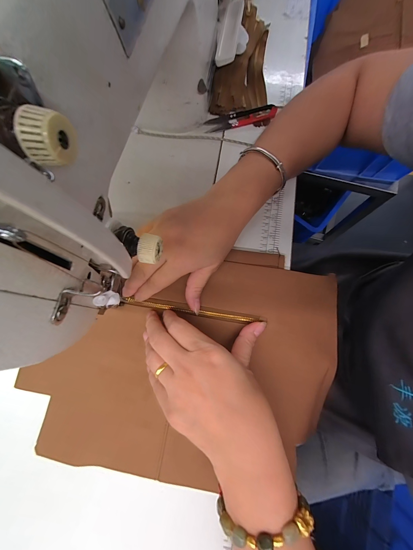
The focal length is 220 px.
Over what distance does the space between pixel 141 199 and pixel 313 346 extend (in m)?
0.286

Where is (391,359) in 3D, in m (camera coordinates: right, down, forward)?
(0.187, 0.086, 0.218)

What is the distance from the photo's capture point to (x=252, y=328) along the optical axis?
0.241m

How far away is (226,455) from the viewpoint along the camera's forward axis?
0.540 feet

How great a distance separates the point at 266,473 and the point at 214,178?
321 millimetres

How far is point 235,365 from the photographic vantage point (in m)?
0.192

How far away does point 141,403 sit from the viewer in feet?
0.781

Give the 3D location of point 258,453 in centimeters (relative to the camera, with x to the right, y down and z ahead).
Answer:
(3.9, 13.3, 16.0)

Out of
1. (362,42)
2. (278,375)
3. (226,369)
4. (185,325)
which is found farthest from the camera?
(362,42)

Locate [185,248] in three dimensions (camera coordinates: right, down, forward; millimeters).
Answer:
(-20, -25, 208)

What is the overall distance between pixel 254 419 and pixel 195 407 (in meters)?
0.048

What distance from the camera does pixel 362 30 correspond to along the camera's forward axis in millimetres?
498

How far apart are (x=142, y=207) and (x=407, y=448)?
380 millimetres

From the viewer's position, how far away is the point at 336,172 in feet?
1.957

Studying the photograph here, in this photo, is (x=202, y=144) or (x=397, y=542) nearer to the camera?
(x=202, y=144)

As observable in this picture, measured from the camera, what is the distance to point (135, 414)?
0.769 ft

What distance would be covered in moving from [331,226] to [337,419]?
72.7 centimetres

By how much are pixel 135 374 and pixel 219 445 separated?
12.1 cm

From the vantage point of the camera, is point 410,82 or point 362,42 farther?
point 362,42

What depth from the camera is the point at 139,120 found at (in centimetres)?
31.4

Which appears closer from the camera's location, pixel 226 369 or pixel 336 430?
pixel 226 369

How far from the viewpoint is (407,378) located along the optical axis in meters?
0.202

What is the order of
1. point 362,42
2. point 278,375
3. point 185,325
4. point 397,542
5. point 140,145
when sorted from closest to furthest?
point 185,325, point 278,375, point 140,145, point 397,542, point 362,42
